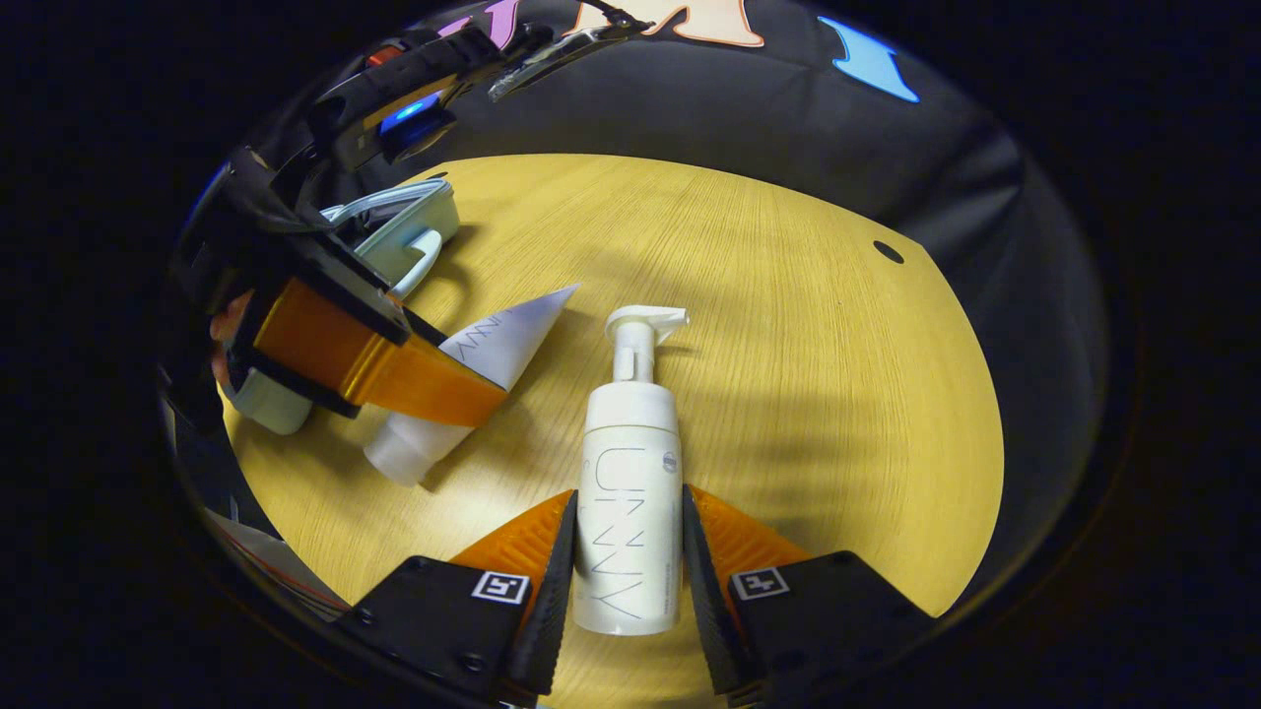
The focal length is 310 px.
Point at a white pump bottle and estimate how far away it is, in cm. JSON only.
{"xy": [630, 473], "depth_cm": 11.7}
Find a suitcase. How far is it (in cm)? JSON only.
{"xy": [404, 222], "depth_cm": 19.3}
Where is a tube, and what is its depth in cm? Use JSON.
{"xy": [502, 340], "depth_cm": 16.1}
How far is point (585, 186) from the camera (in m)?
0.377
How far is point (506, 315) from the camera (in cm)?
16.7
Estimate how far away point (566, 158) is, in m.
0.494
